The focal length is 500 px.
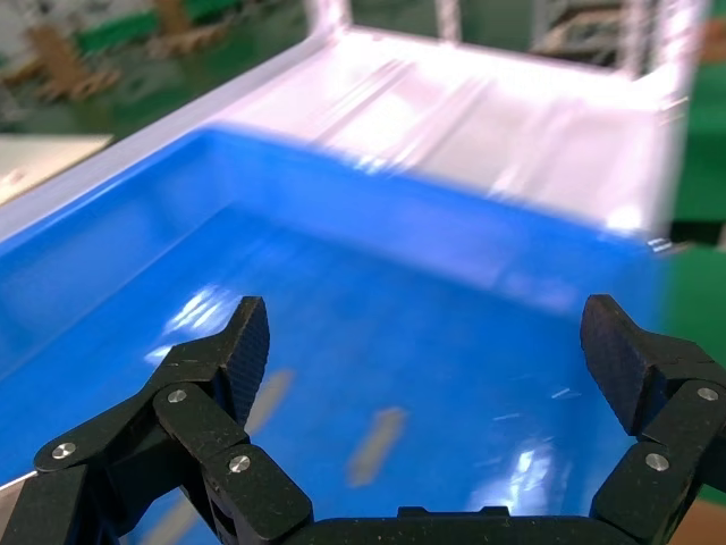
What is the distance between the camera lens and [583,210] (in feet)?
1.345

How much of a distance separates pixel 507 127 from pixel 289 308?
1.058ft

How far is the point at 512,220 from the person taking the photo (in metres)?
0.310

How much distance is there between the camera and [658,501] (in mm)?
74

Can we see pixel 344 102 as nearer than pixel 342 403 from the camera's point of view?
No

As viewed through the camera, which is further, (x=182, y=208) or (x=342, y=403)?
(x=182, y=208)

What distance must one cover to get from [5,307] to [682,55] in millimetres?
650

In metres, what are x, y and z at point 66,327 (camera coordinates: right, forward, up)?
(-0.211, 0.361, -0.039)

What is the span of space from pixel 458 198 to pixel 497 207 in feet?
0.086

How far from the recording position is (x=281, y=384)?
0.309 meters

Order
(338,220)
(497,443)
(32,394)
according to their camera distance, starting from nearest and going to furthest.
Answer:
(497,443) → (32,394) → (338,220)

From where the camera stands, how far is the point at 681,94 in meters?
0.521

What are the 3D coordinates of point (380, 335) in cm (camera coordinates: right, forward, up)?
(1.2, 33.0, -4.2)

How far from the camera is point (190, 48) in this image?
3.073 m

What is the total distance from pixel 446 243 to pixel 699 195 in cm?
112.8

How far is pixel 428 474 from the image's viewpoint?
0.256 metres

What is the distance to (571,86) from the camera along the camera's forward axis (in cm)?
57.7

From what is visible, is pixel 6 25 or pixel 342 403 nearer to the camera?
pixel 342 403

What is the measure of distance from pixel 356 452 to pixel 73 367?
20.2cm

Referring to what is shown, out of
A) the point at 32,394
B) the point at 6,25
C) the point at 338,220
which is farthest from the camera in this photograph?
the point at 6,25

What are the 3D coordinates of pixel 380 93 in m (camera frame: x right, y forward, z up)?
(0.021, 0.587, 0.212)

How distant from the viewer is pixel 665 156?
0.456 m

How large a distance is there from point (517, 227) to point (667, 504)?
250 mm
